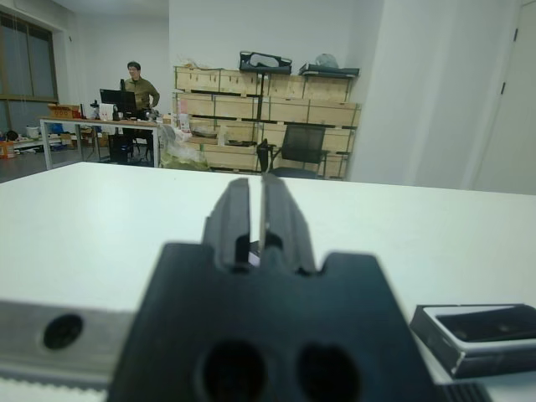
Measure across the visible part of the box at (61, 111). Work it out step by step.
Real size ≈ 35.1 cm
Edges: (50, 111), (78, 112)
Size in the image = √((78 - 50)² + (112 - 111)²) = 28 px
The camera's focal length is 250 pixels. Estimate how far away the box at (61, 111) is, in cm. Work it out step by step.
Depth = focal length · real size / size in the image = 250 · 35.1 / 28 = 313.4 cm
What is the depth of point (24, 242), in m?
0.298
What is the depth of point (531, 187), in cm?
178.4
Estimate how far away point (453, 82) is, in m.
2.211
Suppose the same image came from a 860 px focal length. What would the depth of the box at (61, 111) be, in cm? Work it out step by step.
Depth = focal length · real size / size in the image = 860 · 35.1 / 28 = 1078.1 cm
